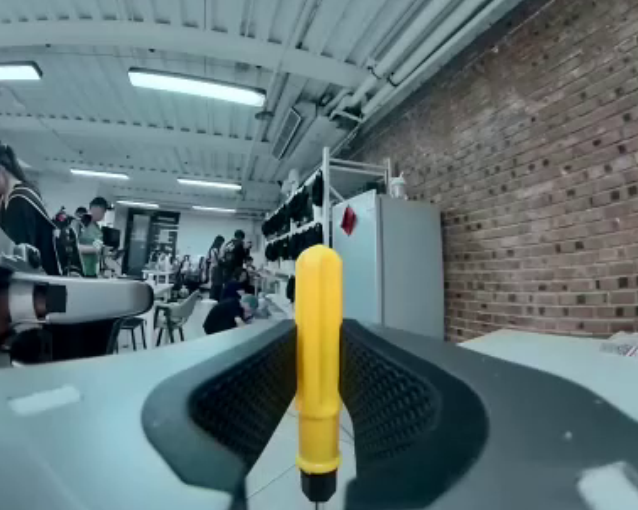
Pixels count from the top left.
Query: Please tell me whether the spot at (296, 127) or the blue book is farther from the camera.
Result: No blue book in view, so I can't say.
Query: How far into the scene is the spot at (142, 31), counting from the camera? Roughly is fine.
Result: 1.3 m or so.
Query: Which would the camera see as farther away: the spot at (534, 93) or the spot at (329, 80)?
Result: The spot at (329, 80) is deeper.
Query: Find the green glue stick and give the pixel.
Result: I can't tell, because I don't see any green glue stick.
Query: is there a yellow-handled screwdriver here
(Y/N)
Result: Y
